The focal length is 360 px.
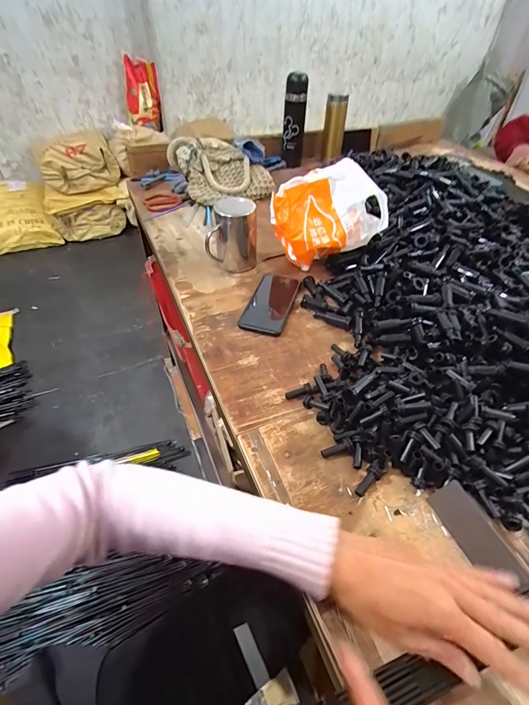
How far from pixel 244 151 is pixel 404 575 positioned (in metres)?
0.965

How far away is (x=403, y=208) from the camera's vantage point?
77.8 centimetres

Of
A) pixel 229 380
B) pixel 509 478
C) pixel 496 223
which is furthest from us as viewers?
pixel 496 223

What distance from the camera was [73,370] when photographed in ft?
4.784

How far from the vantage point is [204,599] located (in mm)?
439

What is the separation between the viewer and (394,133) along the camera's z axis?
46.77 inches

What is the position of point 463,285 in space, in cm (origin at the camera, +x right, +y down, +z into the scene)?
(32.9, -11.1, 59.0)

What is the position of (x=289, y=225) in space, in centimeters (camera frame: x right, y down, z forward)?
(4.4, -22.0, 62.1)

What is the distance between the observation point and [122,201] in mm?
1969

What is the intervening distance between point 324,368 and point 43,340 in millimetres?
1549

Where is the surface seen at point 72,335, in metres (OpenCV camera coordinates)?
(-0.884, -0.076, 1.648)

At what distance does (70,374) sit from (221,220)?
1.116 meters

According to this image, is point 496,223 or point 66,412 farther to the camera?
point 66,412

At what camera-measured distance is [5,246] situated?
197.4 cm

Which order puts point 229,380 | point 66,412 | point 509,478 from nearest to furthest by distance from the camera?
1. point 509,478
2. point 229,380
3. point 66,412

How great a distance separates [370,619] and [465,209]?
0.787m

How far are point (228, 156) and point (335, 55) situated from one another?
176.4 centimetres

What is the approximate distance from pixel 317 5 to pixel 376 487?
263.6 cm

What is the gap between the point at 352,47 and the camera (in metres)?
2.132

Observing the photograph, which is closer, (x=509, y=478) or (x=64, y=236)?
(x=509, y=478)

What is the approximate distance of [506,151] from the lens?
131.5cm

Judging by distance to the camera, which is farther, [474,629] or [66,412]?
[66,412]

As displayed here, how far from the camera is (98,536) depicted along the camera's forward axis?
0.317m
